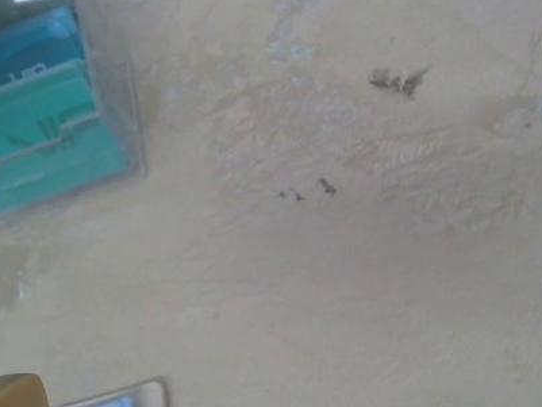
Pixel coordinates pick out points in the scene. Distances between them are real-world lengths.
If I drew a straight line from the point at (488, 85) to the point at (215, 156), how long would it be? Reply in plain English. Straight-line distance, the point at (488, 85) to the point at (215, 156): 6.2 in.
How far off is the point at (383, 208) from the point at (496, 135)? Reply in plain English. Straight-line distance, the point at (496, 135) to the point at (383, 208): 2.8 in.
How far is the point at (508, 323) from where the picture was taken? Reply in plain English. As far as I can tell, the point at (508, 323) is 9.3 in from the camera.
So how far away from us is the point at (483, 100) in this picture? Reply in plain English. The estimated depth of the point at (483, 100) from the camera is 11.1 in.
Please tell me the depth of the point at (383, 208) as seen from the camera. Reply in plain English. As far as I can tell, the point at (383, 208) is 10.8 in from the camera.
Quick one: depth of the point at (464, 69)? Reply in plain English. From the viewpoint of this photo, the point at (464, 69) is 11.6 in away.
Tell me how far into the scene the point at (496, 135) sits, measured from the camera. Reply in plain English. The camera sees the point at (496, 135) at a depth of 10.7 in.
